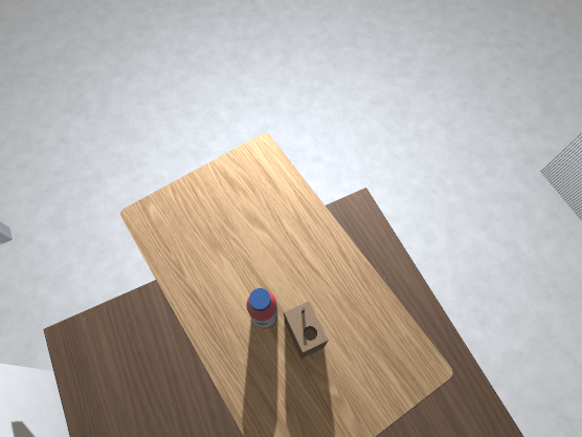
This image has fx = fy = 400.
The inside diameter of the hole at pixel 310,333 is 0.8 in.
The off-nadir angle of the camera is 25°.
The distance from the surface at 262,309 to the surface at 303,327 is 2.7 in.
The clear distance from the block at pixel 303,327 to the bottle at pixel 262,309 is 0.5 in.
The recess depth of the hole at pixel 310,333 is 1.0 in.
